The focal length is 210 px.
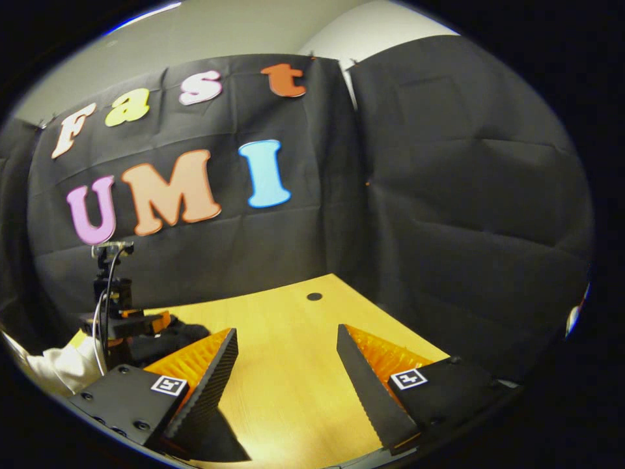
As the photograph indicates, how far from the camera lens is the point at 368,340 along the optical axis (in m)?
0.112

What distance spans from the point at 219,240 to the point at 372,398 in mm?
821

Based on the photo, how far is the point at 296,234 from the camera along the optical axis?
0.900 metres

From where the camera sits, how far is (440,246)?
75.6 centimetres

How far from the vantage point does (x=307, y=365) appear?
408 millimetres

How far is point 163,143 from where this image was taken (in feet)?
2.192

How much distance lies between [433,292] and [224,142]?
1.127m

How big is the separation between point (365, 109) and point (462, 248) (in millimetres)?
857

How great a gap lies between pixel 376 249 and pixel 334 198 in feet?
1.153

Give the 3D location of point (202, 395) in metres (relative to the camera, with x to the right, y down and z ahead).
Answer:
(-0.042, 0.075, 0.054)

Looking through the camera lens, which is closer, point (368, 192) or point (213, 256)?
point (213, 256)

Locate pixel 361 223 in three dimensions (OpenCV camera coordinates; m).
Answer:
(0.238, -0.063, 1.019)

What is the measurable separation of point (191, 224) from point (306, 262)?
0.512 metres

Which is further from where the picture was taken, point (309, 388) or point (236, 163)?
point (236, 163)

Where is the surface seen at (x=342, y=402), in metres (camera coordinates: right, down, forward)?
(0.077, 0.360, 0.287)

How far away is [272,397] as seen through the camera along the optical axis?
30.5 cm

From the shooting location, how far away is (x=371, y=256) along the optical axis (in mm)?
1076

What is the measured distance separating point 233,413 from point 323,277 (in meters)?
0.735

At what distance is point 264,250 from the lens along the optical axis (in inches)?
33.65

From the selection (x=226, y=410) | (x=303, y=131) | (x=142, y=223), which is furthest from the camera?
(x=303, y=131)

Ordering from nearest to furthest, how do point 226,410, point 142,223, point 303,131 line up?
point 226,410 < point 142,223 < point 303,131

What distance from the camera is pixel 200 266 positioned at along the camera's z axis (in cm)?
76.2
